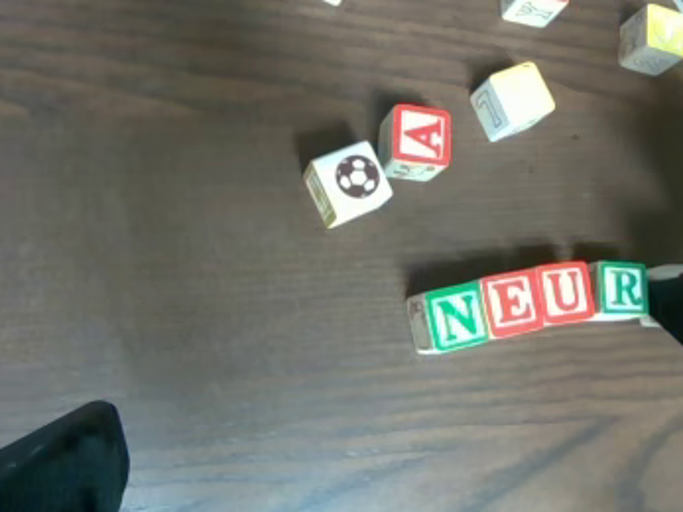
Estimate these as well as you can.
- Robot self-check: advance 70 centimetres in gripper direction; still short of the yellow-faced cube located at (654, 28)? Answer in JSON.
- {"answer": false}
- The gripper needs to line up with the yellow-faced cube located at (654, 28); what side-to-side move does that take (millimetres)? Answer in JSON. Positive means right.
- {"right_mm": 136}
